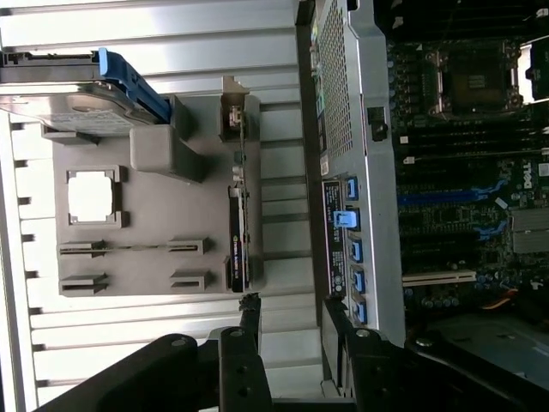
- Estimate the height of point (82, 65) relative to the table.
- Approx. 14.7 cm
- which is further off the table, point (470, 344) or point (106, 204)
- Point (470, 344)
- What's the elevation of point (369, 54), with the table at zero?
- Approx. 15.4 cm
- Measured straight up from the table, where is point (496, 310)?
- Approx. 2.5 cm
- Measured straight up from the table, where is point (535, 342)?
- Approx. 7.3 cm
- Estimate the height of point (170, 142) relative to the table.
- Approx. 13.5 cm
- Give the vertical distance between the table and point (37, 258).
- Approx. 0.0 cm
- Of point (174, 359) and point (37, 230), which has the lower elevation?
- Point (37, 230)
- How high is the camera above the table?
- Approx. 35.1 cm
